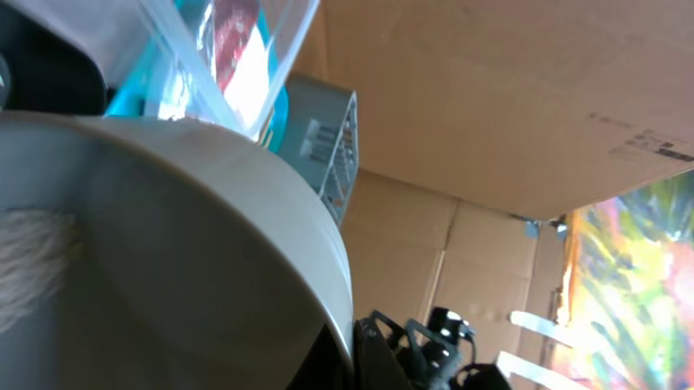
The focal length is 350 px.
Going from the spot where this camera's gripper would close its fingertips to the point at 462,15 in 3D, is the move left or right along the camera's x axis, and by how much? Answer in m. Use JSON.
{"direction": "right", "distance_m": 0.179}

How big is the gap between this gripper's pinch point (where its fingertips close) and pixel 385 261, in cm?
110.9

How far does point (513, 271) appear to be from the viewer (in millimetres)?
1154

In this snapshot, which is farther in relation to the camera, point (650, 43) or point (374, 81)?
point (374, 81)

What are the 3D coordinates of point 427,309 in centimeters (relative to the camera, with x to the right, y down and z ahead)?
(25.7, 36.5, 113.4)

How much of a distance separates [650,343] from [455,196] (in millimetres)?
736

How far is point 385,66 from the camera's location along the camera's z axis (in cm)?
71.1

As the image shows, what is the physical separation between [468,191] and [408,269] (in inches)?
12.69

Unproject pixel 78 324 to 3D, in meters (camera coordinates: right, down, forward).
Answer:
(-0.093, 0.045, 0.121)

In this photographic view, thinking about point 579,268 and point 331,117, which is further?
point 579,268

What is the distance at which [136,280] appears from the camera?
13.2 cm

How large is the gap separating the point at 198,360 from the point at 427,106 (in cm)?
73.6

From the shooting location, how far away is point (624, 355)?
1073 mm

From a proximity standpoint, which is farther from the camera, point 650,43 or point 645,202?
point 645,202

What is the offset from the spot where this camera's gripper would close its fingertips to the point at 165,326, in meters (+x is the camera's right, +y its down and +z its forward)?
(-0.071, 0.018, 0.042)

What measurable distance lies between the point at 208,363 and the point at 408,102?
2.426 ft

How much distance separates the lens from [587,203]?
927 mm

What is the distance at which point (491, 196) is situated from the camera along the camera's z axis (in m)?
1.104

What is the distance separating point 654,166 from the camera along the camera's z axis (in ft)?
2.325

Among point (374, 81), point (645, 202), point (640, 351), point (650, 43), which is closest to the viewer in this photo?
point (650, 43)

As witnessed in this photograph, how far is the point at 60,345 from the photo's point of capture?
11.5 centimetres

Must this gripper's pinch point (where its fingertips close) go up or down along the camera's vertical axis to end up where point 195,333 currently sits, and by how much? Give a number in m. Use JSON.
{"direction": "down", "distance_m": 0.021}

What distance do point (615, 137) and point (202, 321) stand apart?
79.6 cm

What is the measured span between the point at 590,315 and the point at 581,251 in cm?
20.0

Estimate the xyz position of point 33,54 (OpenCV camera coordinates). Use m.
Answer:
(-0.139, -0.062, 0.154)

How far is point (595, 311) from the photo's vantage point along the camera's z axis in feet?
3.609

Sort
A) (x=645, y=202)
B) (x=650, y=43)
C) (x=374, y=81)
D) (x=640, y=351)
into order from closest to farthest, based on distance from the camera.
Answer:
1. (x=650, y=43)
2. (x=374, y=81)
3. (x=640, y=351)
4. (x=645, y=202)
